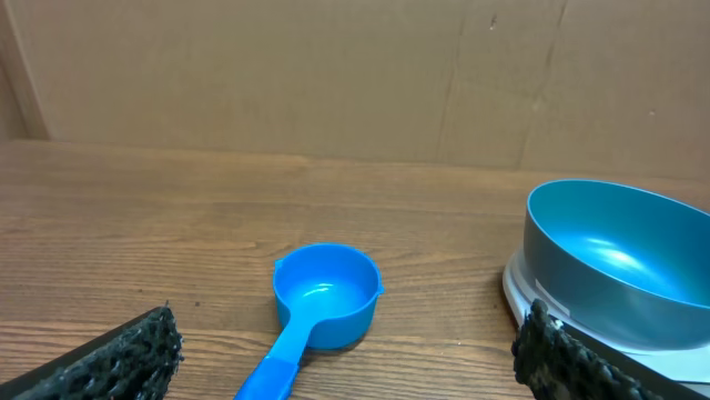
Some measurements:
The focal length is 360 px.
fingertips to the white scale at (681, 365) (millimetres): 315
forward gap from the jaw tips along the approach axis to the small blue scoop at (328, 288) (millimetres): 192
TCP lateral offset to the round blue bowl at (617, 239) (millimetres; count right as positive): 257
lateral correction for the small blue scoop at (328, 288) (millimetres; count right as positive): -25
the round blue bowl at (617, 239) approach-axis distance ahead of gripper (millimetres): 228
